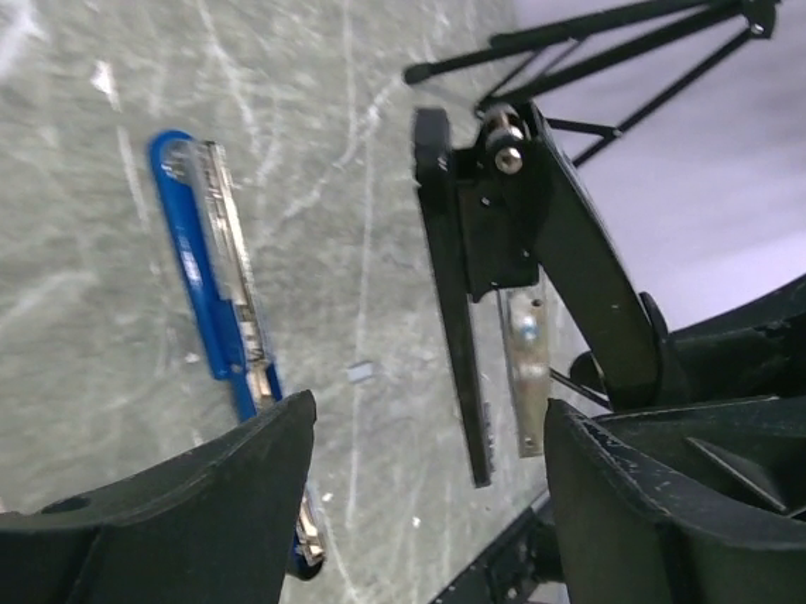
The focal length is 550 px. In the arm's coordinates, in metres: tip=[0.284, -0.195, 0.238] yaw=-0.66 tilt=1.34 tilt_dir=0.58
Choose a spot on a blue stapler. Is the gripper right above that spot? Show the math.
Blue stapler: pixel (189, 168)
Spot straight below the gripper: (73, 447)
Offset right in the image: about 0.021 m
Offset up in the image: about 0.163 m
Image right, in the arm's axes = (cos(yaw), sin(yaw)) = (cos(-0.66), sin(-0.66)) = (0.790, -0.613)
Image up, in the arm's axes = (-sin(yaw), cos(yaw)) = (0.613, 0.790)
Move = offset right * image right + offset up * image up = 0.021 * (0.790, -0.613) + 0.163 * (0.613, 0.790) = (0.117, 0.116) m
Target = tip + move = (0.284, -0.195) + (0.117, 0.116) = (0.401, -0.079) m
Length of the move = sqrt(0.117^2 + 0.116^2) = 0.165 m
Lined up (within 0.02 m)? 0.165 >= 0.02, so no
